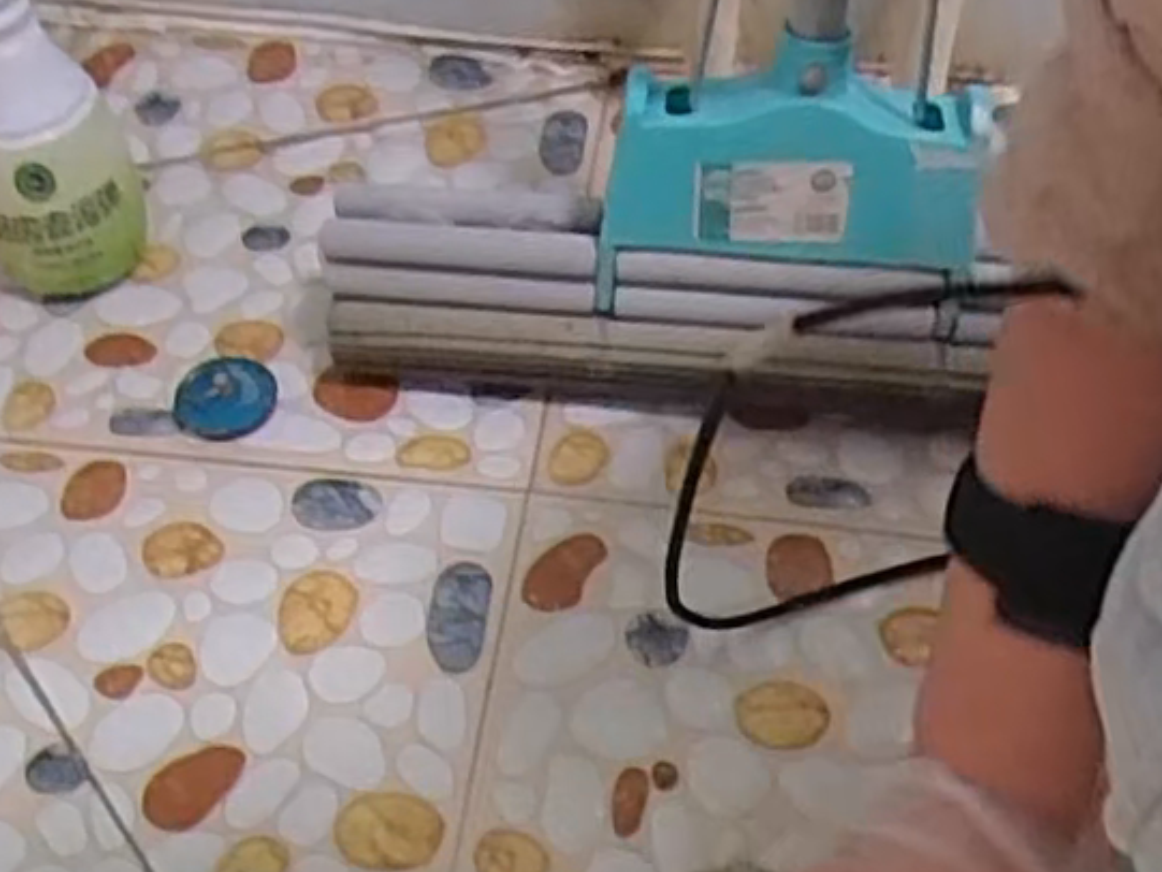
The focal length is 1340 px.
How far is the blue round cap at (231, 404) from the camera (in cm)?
59.4
